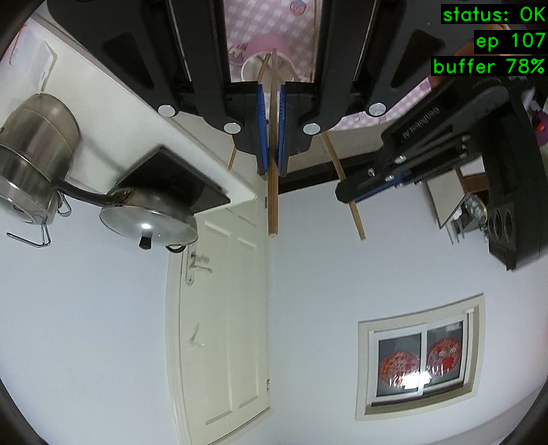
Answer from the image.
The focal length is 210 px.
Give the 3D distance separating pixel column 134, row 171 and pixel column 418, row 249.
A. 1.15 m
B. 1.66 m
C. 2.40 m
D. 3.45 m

B. 1.66 m

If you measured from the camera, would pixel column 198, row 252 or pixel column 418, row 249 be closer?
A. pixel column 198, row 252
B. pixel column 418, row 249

A. pixel column 198, row 252

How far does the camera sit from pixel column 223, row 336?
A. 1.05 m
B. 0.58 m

A. 1.05 m

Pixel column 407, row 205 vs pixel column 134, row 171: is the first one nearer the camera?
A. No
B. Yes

A. No

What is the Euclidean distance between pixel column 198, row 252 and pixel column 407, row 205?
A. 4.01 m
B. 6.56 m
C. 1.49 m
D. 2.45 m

C. 1.49 m

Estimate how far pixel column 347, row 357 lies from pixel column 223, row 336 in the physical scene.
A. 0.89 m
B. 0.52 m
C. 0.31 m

A. 0.89 m

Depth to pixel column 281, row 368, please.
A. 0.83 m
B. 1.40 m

B. 1.40 m

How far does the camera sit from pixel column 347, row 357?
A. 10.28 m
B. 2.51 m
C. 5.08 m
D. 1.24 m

D. 1.24 m

